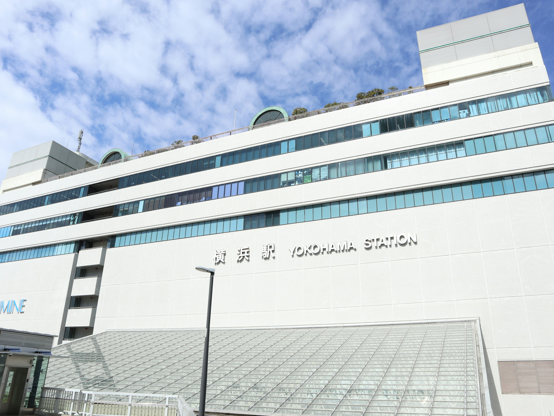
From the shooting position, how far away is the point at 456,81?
3290 centimetres

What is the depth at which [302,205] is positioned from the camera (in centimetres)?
3428

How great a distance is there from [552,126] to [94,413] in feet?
109

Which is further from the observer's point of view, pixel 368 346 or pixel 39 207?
pixel 39 207

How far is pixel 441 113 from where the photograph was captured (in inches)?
1241

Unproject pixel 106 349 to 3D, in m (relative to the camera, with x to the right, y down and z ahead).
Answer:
(-13.80, 11.45, 31.34)

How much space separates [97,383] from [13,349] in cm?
543

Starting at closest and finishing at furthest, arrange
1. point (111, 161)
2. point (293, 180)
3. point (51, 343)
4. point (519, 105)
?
point (51, 343) → point (519, 105) → point (293, 180) → point (111, 161)

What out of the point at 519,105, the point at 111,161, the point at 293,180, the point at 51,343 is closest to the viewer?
the point at 51,343

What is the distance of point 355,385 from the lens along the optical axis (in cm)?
1812

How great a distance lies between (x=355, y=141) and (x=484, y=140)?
395 inches

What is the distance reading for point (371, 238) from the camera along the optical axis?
30.6 metres

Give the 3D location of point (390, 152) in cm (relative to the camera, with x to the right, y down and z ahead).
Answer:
(946, -458, 3213)

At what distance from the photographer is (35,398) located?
20170 millimetres

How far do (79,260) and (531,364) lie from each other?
1729 inches

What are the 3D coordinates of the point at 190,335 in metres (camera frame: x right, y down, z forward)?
(-7.28, 10.80, 32.77)

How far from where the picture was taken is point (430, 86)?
111 ft

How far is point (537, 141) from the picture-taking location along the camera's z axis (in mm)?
27551

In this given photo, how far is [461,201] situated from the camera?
28.8 metres

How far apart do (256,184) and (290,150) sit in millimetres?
4576

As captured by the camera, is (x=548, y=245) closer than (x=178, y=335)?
Yes

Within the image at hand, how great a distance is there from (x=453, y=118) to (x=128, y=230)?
3389 cm

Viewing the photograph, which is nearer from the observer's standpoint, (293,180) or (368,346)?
(368,346)
